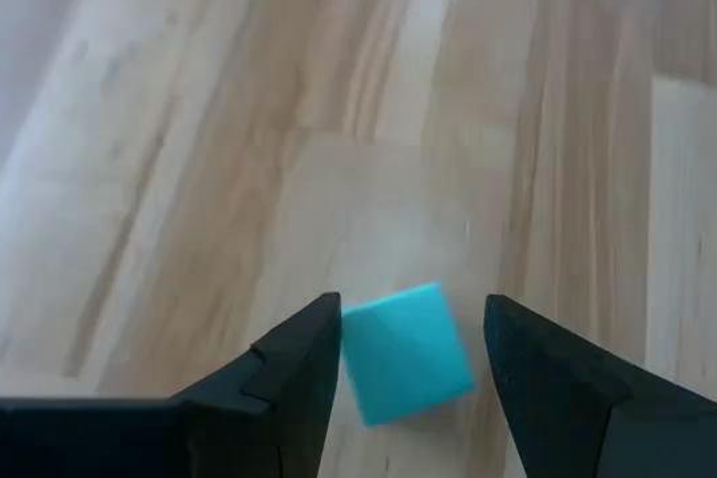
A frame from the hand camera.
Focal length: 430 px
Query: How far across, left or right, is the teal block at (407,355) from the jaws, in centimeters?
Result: 0.3cm left
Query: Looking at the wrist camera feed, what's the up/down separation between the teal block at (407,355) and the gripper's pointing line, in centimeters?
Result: 1.0cm down
